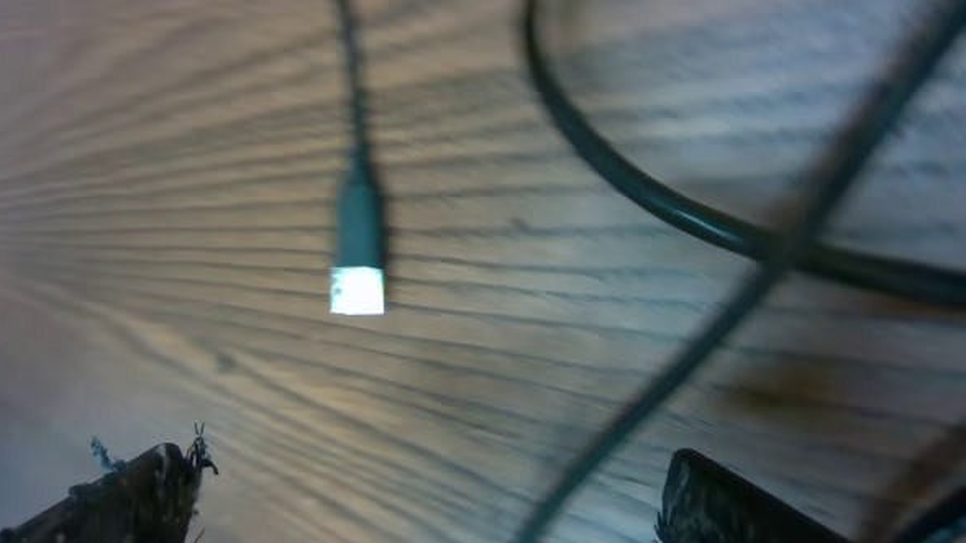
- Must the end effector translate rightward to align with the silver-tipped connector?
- Nope
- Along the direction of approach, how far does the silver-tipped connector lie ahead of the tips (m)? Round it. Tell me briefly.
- About 0.07m along the axis.
